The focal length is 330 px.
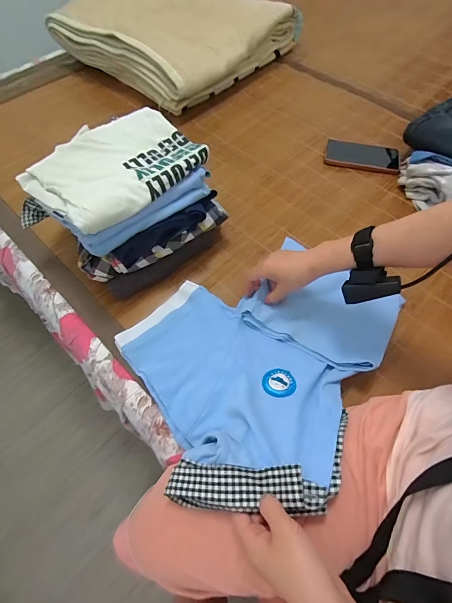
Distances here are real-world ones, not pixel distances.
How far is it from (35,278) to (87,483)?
0.594 meters

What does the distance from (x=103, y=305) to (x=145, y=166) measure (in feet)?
0.798

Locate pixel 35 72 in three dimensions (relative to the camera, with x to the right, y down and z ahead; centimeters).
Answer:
(-56.3, -67.4, 96.9)

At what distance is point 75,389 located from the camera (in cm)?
98.9

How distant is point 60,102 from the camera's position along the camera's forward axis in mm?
848

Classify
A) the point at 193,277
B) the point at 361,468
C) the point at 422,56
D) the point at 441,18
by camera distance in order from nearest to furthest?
1. the point at 361,468
2. the point at 193,277
3. the point at 422,56
4. the point at 441,18

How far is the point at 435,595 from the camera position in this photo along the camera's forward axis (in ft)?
0.855

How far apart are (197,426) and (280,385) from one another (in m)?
0.130

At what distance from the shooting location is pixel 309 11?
1.022 metres

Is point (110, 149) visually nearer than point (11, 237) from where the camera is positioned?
Yes

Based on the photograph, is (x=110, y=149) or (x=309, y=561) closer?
(x=309, y=561)

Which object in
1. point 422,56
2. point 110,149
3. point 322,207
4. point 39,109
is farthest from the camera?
point 422,56

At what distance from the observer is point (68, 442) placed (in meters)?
0.913

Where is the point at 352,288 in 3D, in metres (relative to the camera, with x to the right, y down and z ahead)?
(0.166, -0.017, 0.431)

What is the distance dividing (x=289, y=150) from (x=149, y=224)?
42.8 centimetres

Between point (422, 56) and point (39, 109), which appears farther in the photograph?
point (422, 56)

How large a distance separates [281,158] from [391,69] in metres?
0.534

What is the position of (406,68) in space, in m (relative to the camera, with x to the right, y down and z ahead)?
(0.498, -0.641, 0.907)

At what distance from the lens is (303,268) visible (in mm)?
463

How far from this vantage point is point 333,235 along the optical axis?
641 mm

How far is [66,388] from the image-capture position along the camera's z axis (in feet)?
3.251

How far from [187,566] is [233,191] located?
0.636 m

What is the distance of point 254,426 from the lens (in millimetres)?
423
